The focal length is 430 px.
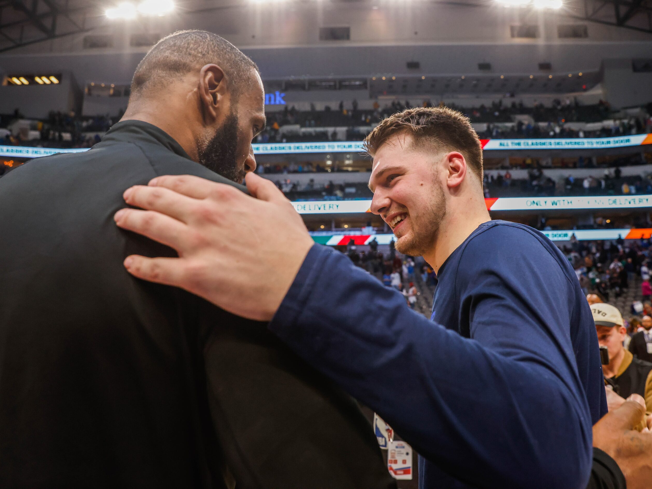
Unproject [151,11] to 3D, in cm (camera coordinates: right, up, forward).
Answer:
(-1006, 1342, 2468)

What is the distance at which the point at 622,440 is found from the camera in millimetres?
1023

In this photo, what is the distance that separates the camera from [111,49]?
26.0 metres

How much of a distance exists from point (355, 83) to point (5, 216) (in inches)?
1201

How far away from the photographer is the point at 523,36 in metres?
25.7

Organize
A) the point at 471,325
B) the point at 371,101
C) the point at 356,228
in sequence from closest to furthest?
the point at 471,325 → the point at 356,228 → the point at 371,101

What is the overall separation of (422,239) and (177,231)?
1075 mm

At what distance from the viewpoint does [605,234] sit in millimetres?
21649

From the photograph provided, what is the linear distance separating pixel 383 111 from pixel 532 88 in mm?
10769

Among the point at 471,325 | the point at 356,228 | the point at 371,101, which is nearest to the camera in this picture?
the point at 471,325

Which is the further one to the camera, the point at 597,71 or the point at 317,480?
the point at 597,71

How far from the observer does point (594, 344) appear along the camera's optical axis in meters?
1.26

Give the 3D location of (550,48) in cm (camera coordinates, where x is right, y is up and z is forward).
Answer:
(1340, 1168, 2545)

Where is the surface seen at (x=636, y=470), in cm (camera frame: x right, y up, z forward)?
(73, -53, 101)

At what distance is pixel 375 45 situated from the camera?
25.8 m

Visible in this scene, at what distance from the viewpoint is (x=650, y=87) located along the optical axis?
2699cm

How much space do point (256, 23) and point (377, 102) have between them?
908cm

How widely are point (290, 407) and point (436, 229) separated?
1.00m

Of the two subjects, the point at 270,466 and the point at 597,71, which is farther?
the point at 597,71

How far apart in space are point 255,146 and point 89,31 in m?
12.6

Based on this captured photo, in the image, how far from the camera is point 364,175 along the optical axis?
1027 inches

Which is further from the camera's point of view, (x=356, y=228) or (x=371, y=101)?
(x=371, y=101)

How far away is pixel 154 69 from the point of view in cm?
124
